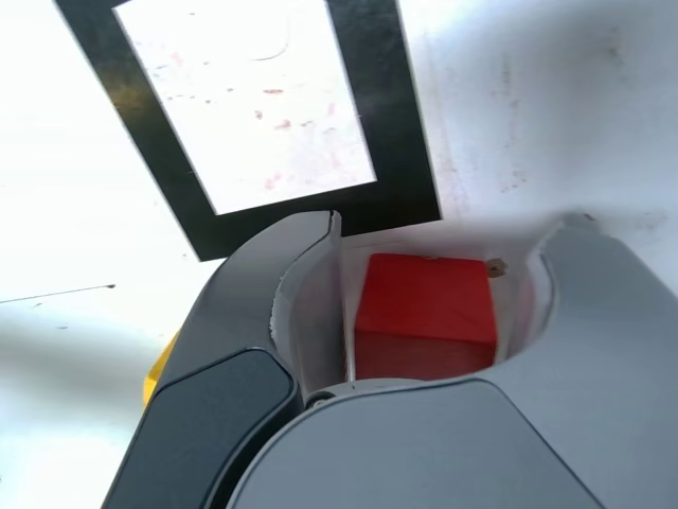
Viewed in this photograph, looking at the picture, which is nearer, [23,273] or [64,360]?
[23,273]

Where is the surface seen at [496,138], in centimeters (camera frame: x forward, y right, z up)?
(11.8, 4.6, 3.4)

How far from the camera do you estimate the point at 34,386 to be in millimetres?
253

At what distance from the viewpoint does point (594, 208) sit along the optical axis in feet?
0.407

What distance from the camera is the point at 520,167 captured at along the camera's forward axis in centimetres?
12.2

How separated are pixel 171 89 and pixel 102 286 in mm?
105

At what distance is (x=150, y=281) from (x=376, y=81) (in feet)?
0.418

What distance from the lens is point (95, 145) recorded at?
0.482 feet

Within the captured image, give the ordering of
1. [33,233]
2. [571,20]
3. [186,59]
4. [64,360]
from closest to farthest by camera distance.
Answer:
[571,20] → [186,59] → [33,233] → [64,360]

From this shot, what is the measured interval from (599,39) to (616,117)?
2.1 centimetres

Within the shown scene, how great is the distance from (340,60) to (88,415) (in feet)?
0.868

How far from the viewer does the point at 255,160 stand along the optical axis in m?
0.138

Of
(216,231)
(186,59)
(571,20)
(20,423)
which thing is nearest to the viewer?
(571,20)

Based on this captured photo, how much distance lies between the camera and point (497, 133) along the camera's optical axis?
118 mm

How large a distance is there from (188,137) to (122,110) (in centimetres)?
2.4

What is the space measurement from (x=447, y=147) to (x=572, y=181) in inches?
1.50

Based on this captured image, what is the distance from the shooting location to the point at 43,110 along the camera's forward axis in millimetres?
143

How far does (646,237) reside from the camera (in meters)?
0.126

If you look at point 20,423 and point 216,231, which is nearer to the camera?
point 216,231

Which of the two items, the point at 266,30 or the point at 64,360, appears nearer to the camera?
the point at 266,30

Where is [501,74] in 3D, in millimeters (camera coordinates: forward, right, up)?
(109, 44, 48)

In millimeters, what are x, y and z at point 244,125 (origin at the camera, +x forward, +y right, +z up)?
(131, -29, 41)

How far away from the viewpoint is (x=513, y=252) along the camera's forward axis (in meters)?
0.138
